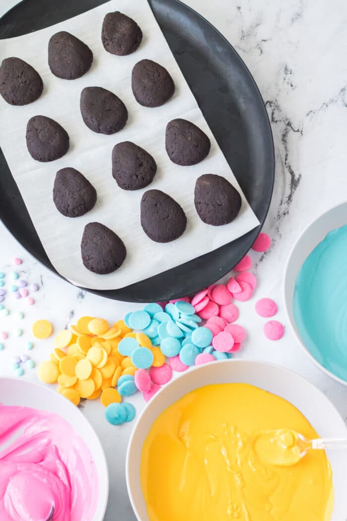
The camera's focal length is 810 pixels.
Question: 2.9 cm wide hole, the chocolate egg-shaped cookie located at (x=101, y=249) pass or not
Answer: No.

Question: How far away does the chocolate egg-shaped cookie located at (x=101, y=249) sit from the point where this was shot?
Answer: It's roughly 77 cm from the lens.

